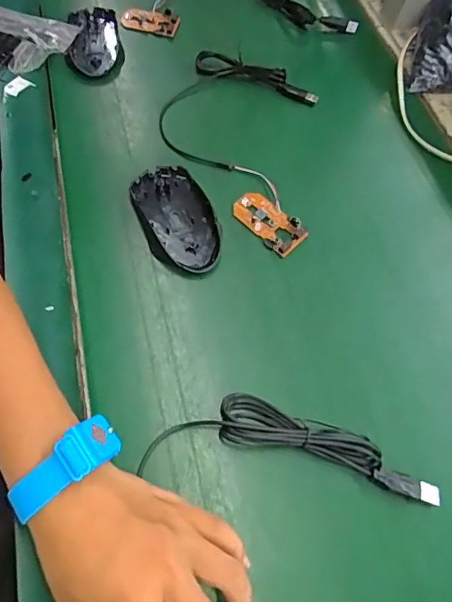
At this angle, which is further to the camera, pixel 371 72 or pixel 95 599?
pixel 371 72

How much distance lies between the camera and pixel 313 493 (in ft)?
1.309

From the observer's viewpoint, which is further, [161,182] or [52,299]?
[161,182]

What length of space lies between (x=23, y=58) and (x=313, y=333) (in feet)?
1.377

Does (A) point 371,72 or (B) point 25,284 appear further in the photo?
(A) point 371,72

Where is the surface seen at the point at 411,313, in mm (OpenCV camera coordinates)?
(157, 7, 455)

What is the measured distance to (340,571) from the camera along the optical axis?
391 millimetres

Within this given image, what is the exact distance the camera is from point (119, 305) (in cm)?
42.0

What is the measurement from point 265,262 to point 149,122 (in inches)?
7.66

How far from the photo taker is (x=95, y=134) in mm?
487

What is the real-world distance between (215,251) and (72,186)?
159mm

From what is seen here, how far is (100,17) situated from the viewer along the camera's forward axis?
552 millimetres

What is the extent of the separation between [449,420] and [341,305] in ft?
0.376

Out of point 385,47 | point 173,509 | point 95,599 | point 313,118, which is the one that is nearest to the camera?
point 95,599

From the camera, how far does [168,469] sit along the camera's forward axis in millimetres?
380

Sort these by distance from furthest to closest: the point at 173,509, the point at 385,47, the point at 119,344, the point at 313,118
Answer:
the point at 385,47 > the point at 313,118 > the point at 119,344 > the point at 173,509

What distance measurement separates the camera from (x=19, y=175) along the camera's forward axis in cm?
44.8

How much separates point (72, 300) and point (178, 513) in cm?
18.3

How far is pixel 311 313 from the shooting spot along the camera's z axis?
0.445 meters

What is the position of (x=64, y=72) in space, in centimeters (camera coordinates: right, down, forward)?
(-17.9, -25.3, 50.9)

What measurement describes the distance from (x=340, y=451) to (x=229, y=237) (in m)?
0.194

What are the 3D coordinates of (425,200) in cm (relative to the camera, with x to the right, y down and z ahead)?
(19.3, -10.0, 50.0)

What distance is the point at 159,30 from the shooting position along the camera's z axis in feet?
1.826
